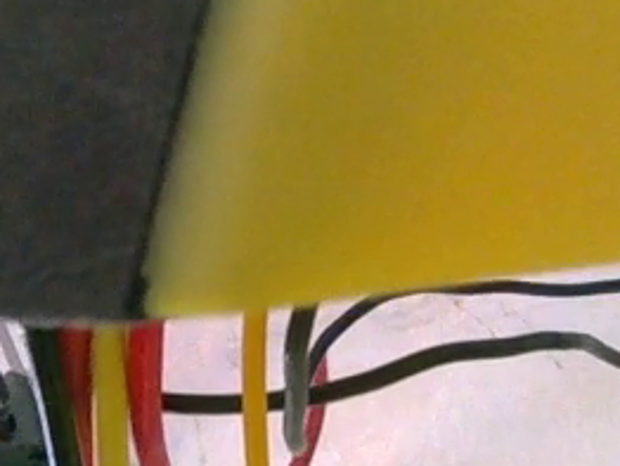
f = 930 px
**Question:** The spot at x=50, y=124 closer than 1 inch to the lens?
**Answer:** No

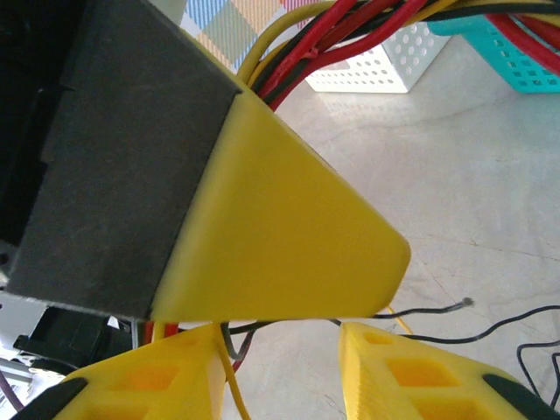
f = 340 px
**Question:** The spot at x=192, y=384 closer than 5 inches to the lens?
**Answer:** Yes

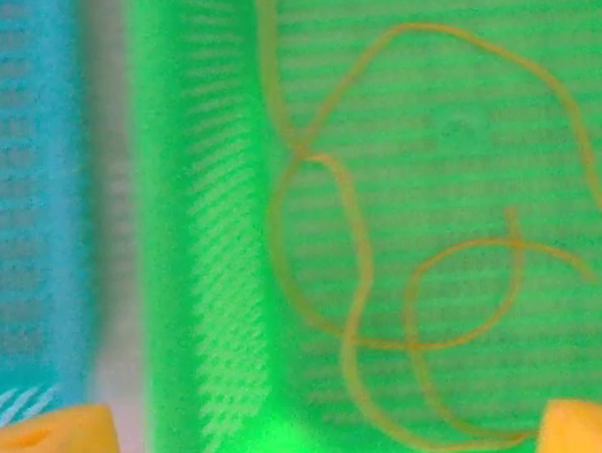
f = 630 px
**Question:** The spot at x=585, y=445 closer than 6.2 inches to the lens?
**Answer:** Yes

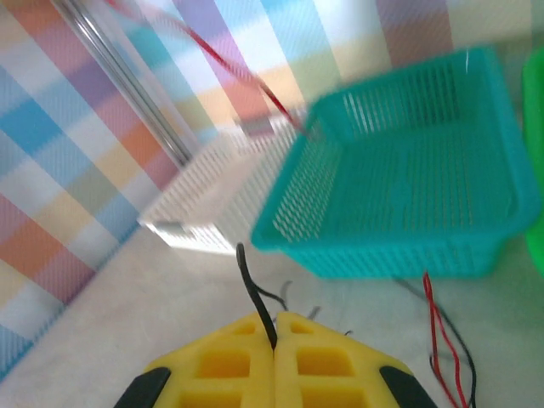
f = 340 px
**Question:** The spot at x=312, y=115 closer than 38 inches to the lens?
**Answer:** Yes

